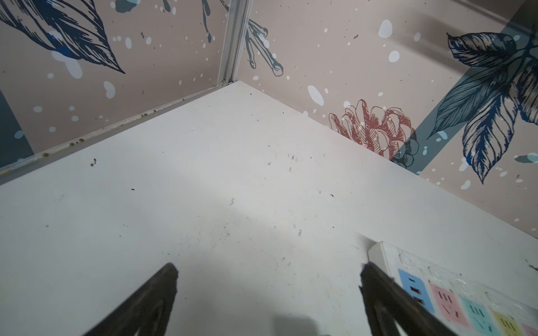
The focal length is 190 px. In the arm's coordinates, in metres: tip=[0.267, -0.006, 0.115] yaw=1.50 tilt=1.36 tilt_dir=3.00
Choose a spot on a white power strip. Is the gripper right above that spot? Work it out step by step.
White power strip: at (473, 309)
Spot straight below the gripper: (221, 329)
Offset right in the picture: about 0.286 m
Offset up in the picture: about 0.027 m
Picture right, in the arm's axes = (cos(yaw), sin(yaw)) = (cos(1.50), sin(1.50)) = (0.071, 0.997)
Picture up, in the arm's axes = (-sin(yaw), cos(yaw)) = (-0.997, 0.071)
Move = offset right * picture right + offset up * picture up = 0.286 * (0.071, 0.997) + 0.027 * (-0.997, 0.071) = (-0.007, 0.287) m
Target = tip + move = (0.267, -0.006) + (-0.007, 0.287) = (0.260, 0.281) m
Distance to move = sqrt((-0.007)^2 + 0.287^2) = 0.287 m
Lined up (within 0.02 m)? 0.287 >= 0.02, so no
